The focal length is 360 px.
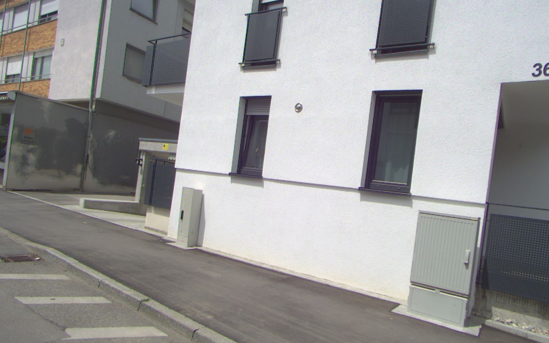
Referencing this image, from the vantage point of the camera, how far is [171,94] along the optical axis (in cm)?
934

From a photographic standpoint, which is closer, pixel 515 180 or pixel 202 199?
pixel 515 180

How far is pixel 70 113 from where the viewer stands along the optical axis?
48.8 ft

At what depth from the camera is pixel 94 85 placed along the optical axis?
15506 mm

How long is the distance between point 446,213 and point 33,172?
14.6 metres

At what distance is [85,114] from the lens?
15.3m

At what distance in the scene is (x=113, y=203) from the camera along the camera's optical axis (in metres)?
12.3

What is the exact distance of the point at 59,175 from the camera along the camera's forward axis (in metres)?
14.7

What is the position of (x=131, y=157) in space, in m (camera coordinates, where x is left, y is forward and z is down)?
(6.54, 17.03, -0.59)

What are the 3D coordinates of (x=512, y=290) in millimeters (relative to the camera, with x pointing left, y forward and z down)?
(-3186, 4457, 1532)

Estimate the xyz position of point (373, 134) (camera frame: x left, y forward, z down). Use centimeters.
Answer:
(-166, 590, -59)

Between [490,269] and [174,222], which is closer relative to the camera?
[490,269]

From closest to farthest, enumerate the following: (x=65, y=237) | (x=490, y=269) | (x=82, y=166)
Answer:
(x=490, y=269)
(x=65, y=237)
(x=82, y=166)

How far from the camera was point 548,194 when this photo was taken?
20.4ft

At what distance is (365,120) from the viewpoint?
5.82 m

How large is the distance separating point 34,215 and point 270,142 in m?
6.94

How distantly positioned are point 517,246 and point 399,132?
2432 millimetres

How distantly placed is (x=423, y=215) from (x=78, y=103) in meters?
16.5

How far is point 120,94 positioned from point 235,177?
1074cm

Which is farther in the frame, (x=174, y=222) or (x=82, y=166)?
(x=82, y=166)

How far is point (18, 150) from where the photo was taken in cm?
1356

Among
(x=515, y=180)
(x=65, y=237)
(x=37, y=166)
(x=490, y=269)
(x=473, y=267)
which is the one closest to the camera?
(x=473, y=267)

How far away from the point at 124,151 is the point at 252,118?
11.0m
